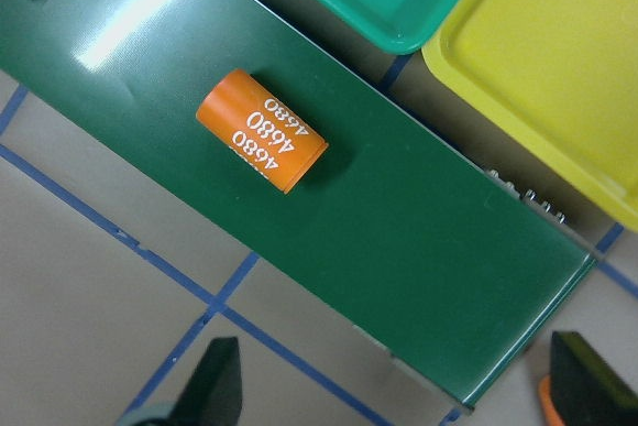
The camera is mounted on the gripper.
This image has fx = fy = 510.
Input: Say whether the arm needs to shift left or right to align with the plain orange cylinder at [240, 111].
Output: left
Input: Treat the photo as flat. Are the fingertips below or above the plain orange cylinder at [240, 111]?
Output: below
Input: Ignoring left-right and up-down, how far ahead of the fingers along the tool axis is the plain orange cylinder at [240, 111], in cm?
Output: about 18.6 cm
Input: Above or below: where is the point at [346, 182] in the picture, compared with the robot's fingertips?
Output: above
